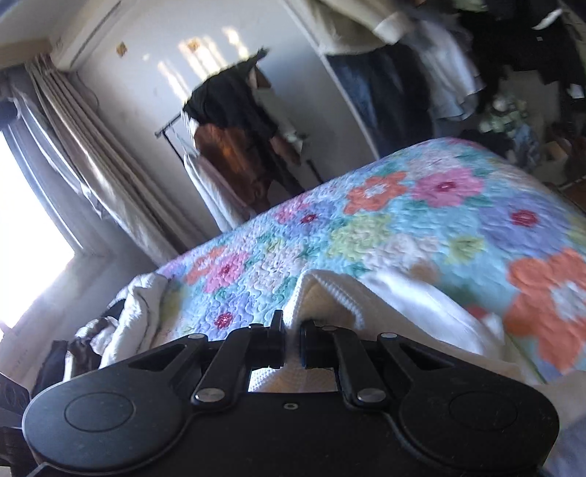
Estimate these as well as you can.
The point at (483, 69) — depth?
1. 78 in
2. 28 in
3. 131 in
4. 47 in
2
Report the depth value at the point at (472, 221).
1. 9 in
2. 14 in
2
Range to the curtain seen at (73, 146)?
1. 91 in
2. 21 in
3. 44 in
4. 189 in
3
Along the viewing direction, how far away is the point at (321, 213)?
1. 27 in
2. 52 in
1
Which is more close to camera, the point at (400, 254) or the point at (493, 112)?
1. the point at (400, 254)
2. the point at (493, 112)
1
For my depth test, please say which of the point at (395, 184) and the point at (207, 147) is the farther object.
1. the point at (395, 184)
2. the point at (207, 147)
2
